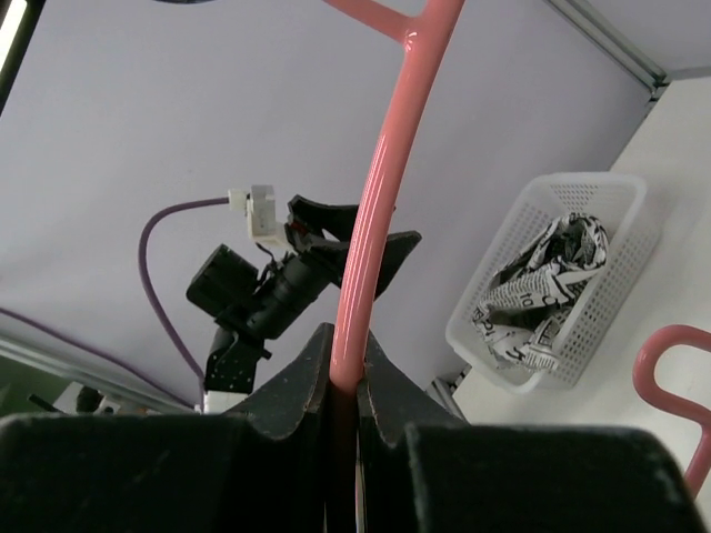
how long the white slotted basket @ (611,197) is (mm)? 350 millimeters.
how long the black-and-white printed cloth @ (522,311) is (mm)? 236 millimeters.
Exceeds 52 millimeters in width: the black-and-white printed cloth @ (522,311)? Yes.
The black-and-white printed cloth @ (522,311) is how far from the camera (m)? 0.621 meters.
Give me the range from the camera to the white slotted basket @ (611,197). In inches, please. 25.6 inches.
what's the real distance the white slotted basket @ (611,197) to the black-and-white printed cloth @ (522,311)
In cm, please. 22.5 centimeters.
